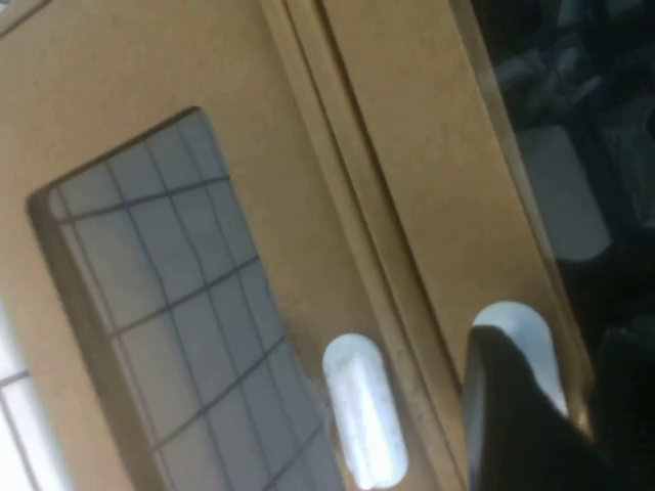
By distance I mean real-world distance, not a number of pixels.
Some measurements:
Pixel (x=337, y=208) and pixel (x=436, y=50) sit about 4 centimeters from each other.
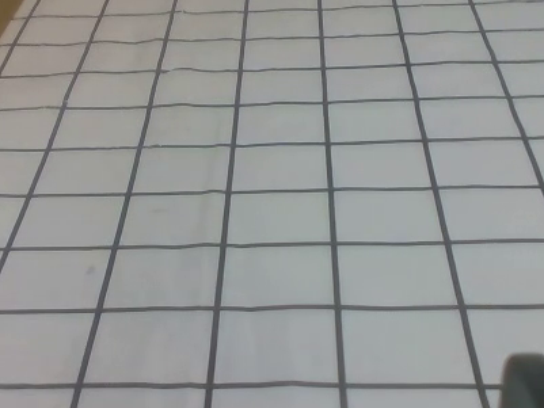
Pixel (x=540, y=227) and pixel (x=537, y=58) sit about 15 centimeters from each other.
